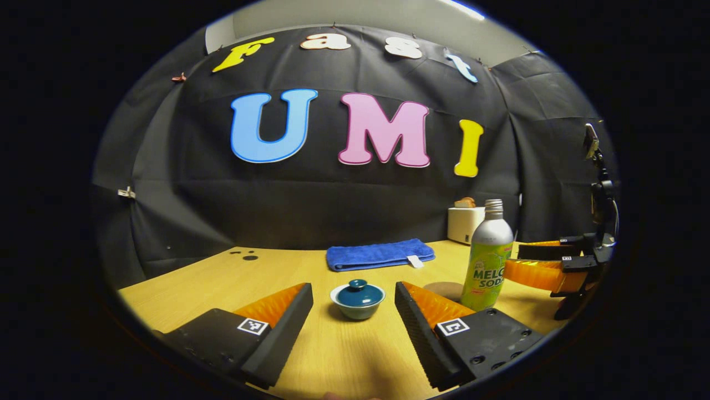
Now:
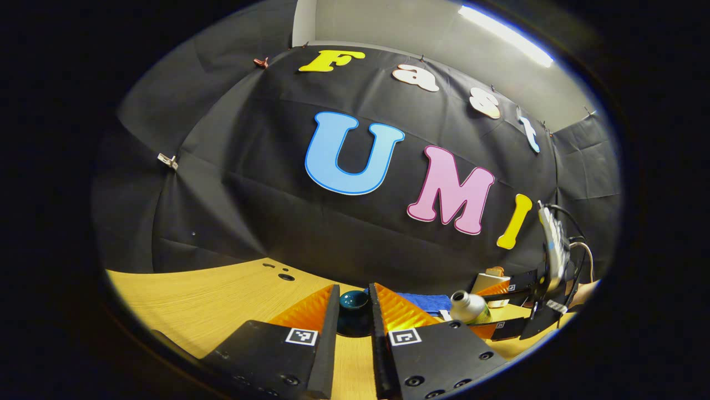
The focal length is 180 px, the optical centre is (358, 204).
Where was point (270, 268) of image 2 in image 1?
[236, 254]
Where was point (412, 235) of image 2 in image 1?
[355, 182]
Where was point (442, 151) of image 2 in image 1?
[360, 95]
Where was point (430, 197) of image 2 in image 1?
[359, 139]
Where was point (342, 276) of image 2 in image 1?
[305, 243]
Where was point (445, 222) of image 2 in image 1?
[384, 160]
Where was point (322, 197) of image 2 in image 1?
[256, 172]
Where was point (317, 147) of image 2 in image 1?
[238, 129]
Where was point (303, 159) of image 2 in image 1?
[229, 144]
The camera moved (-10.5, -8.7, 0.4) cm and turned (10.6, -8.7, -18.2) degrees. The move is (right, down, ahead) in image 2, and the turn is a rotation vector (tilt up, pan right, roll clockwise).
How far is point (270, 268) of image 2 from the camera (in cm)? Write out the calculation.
Match in image 1: (236, 254)
Lens distortion: too large to triangulate
Depth by eye ≈ 53.5 cm
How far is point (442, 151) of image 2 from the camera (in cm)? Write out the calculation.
Match in image 1: (360, 95)
Lens distortion: too large to triangulate
Depth by eye ≈ 66.7 cm
